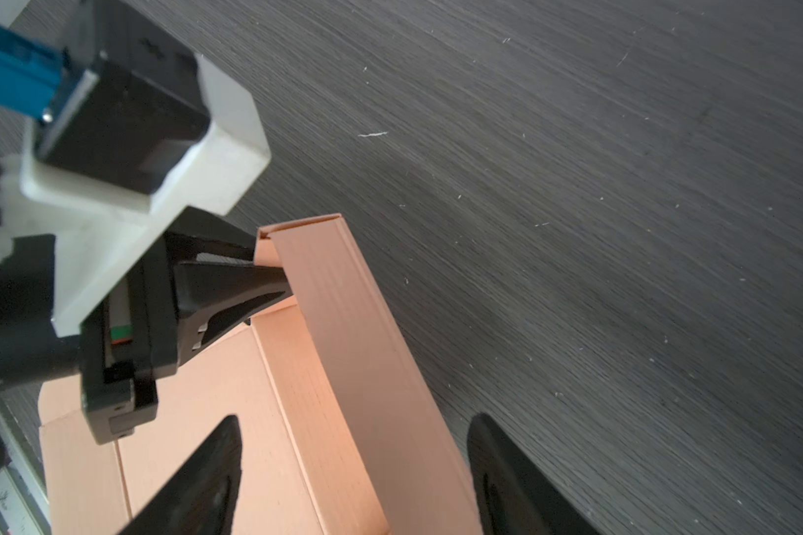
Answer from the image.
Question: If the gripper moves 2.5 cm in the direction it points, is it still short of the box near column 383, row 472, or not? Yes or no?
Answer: no

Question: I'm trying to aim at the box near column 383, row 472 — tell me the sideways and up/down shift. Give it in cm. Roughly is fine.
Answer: right 1 cm / down 4 cm

